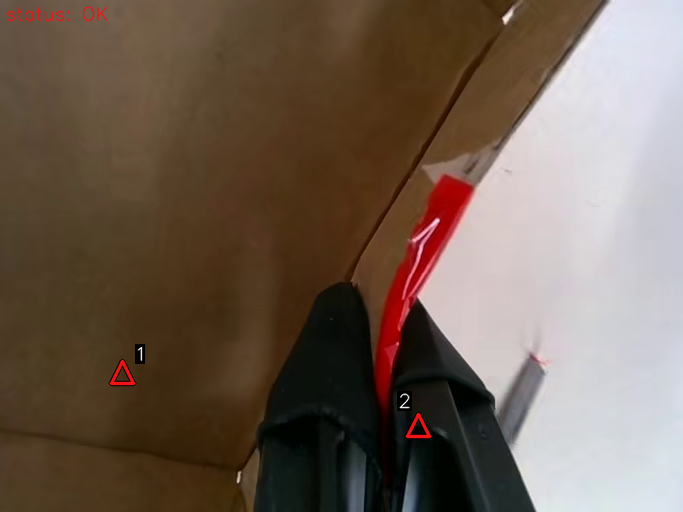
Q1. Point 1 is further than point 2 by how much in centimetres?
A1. 7.6

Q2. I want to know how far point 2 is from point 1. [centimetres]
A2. 10.9

